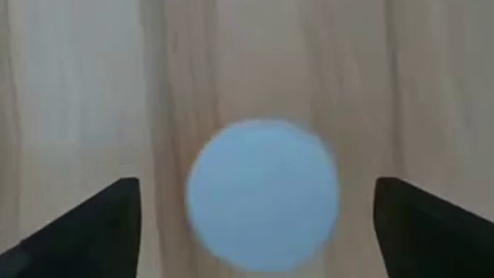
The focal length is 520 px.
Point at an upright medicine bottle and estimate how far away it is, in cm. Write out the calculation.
Location: (261, 194)
Opposite edges: (186, 194), (339, 194)
Size in the image = 339 - 186 = 153 px
Physical size ≈ 2.7 cm
Depth = focal length · physical size / size in the image = 520 · 2.7 / 153 = 9.2 cm
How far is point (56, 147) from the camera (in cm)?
14.8
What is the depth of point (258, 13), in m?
0.15
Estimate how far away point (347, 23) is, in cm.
15.1
